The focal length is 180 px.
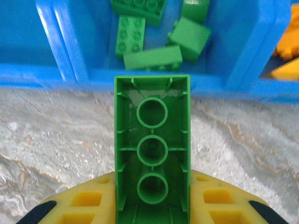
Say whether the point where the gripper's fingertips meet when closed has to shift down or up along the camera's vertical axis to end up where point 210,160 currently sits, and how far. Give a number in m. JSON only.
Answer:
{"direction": "down", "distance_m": 0.023}

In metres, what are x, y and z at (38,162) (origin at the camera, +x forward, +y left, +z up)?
(0.214, 0.131, -0.060)

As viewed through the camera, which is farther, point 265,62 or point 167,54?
point 167,54

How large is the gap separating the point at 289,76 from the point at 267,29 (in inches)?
3.99

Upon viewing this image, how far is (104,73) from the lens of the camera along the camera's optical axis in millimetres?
173

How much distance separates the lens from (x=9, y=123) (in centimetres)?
22.1

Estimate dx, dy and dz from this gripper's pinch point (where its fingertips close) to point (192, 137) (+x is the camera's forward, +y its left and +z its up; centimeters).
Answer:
(12.8, -5.0, 0.5)

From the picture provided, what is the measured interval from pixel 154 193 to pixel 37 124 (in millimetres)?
198

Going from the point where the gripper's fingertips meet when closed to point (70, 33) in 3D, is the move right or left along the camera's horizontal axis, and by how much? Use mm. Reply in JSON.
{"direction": "left", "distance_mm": 61}

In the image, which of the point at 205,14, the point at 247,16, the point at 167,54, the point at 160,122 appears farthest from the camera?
the point at 205,14

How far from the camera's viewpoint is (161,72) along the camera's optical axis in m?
0.20

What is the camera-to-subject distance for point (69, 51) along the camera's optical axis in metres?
0.15

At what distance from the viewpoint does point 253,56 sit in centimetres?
14.3

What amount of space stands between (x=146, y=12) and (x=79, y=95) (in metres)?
0.13

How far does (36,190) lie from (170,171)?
19.6 cm

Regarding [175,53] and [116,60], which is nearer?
[175,53]

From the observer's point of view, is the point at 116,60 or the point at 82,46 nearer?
the point at 82,46

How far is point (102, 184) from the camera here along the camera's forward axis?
76 mm

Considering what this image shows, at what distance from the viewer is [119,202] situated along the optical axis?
0.08 metres

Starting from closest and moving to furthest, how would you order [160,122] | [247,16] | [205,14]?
1. [160,122]
2. [247,16]
3. [205,14]

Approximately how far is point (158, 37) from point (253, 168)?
0.656ft

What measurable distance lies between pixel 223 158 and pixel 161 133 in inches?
6.23

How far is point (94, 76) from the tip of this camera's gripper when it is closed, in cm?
11.8

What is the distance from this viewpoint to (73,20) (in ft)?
0.44

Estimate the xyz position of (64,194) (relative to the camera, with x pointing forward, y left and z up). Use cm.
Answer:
(6.8, 3.3, -3.1)

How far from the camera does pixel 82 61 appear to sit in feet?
0.51

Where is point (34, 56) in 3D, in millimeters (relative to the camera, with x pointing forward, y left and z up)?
(232, 148, 72)
